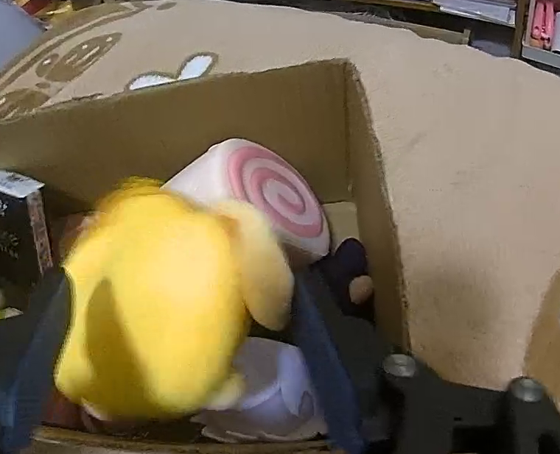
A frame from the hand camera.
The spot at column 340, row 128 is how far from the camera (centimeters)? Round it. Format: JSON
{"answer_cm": 21}
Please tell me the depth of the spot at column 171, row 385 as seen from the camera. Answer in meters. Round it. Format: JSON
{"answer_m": 0.13}
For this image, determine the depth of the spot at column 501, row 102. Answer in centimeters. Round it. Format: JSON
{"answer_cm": 31}
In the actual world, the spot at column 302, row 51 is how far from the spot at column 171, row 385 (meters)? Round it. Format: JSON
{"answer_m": 0.32}
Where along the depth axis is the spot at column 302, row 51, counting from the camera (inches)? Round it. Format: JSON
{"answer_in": 15}
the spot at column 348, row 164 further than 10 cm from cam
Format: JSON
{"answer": true}
